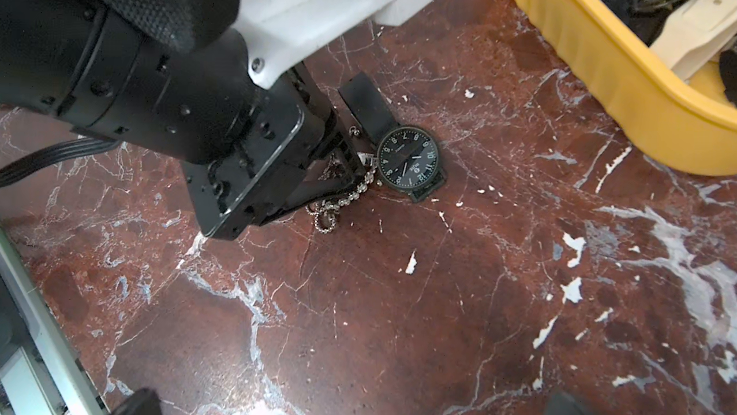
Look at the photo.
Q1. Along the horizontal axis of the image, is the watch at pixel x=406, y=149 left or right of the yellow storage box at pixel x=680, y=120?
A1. Left.

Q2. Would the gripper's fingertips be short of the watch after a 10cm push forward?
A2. Yes.

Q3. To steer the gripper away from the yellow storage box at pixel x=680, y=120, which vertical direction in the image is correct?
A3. Down.

